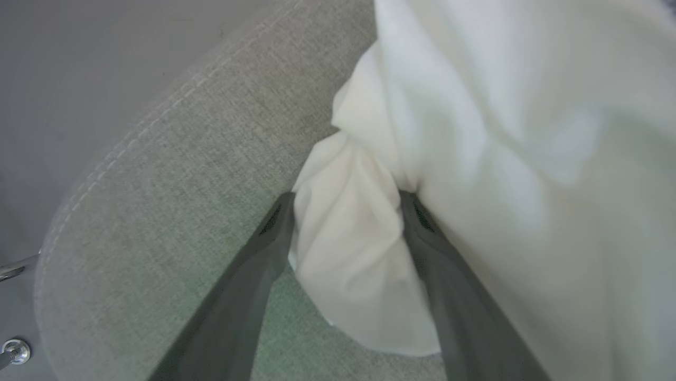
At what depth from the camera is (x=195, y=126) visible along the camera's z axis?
106mm

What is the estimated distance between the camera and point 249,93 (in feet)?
0.34

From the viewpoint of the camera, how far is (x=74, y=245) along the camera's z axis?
0.363 ft

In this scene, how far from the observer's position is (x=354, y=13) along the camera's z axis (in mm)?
104

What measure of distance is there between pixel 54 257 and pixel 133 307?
5.0 centimetres

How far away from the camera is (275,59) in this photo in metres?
0.10

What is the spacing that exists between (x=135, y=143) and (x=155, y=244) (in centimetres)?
4.4

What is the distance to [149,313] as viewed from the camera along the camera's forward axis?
0.10 m

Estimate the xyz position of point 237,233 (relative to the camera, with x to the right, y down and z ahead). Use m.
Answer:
(-0.039, 0.020, 0.101)

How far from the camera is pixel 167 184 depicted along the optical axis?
0.11 meters

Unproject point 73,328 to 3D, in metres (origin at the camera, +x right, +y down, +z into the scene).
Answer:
(-0.122, 0.069, 0.111)

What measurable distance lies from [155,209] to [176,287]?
0.03m

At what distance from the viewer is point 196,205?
10.4cm

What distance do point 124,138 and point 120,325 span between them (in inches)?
3.19

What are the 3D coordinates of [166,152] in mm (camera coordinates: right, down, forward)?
(-72, -12, 107)

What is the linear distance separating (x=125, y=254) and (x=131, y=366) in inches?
1.93

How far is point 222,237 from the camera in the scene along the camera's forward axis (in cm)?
10.2
